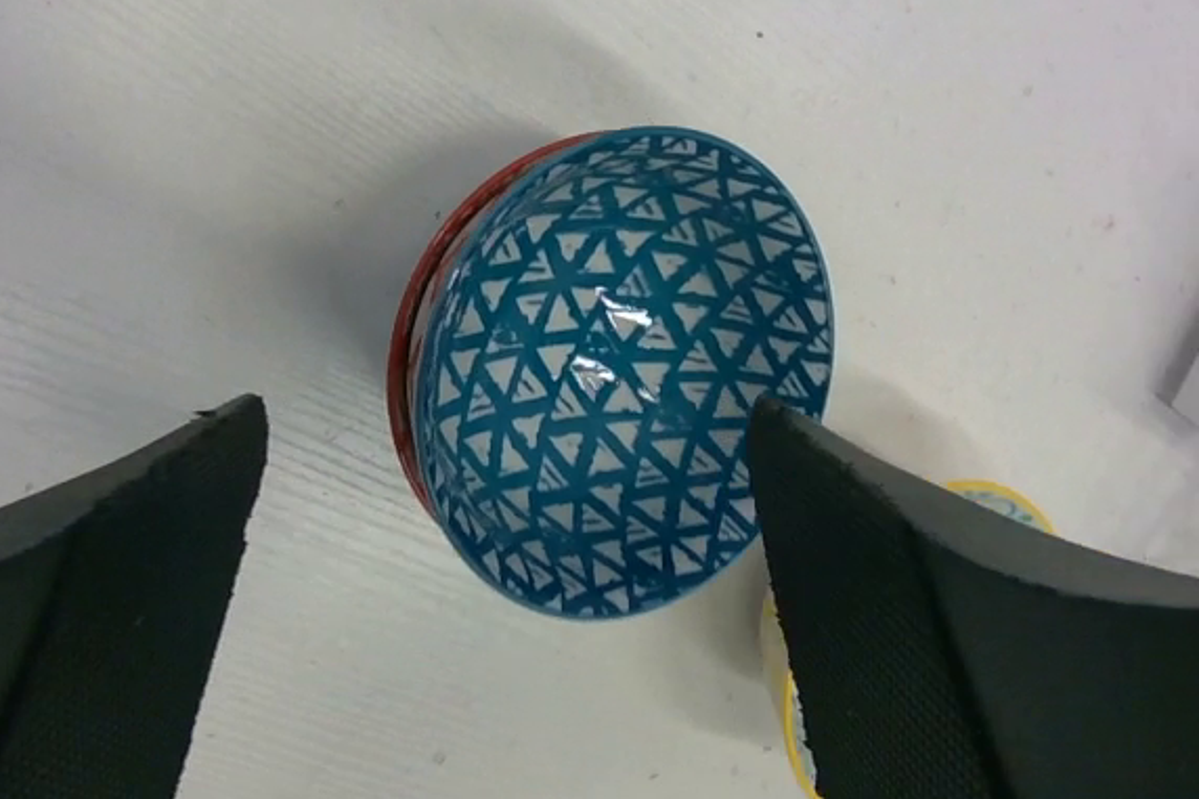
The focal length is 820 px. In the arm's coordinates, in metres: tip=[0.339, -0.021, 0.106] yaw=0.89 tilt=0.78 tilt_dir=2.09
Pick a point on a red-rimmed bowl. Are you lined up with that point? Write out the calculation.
Red-rimmed bowl: at (428, 282)
Going straight down, the gripper lands at: (427, 394)
Offset right in the image ≈ -0.004 m
Offset up in the image ≈ 0.029 m
Image right, in the arm's axes = (cos(yaw), sin(yaw)) = (cos(0.89), sin(0.89)) = (0.629, 0.777)
Image up, in the arm's axes = (-sin(yaw), cos(yaw)) = (-0.777, 0.629)
Move = offset right * image right + offset up * image up = -0.004 * (0.629, 0.777) + 0.029 * (-0.777, 0.629) = (-0.025, 0.015) m
Target = tip + move = (0.339, -0.021) + (-0.025, 0.015) = (0.314, -0.006) m
Length of the move = sqrt((-0.025)^2 + 0.015^2) = 0.029 m
Lined up (within 0.02 m)? 0.029 >= 0.02, so no
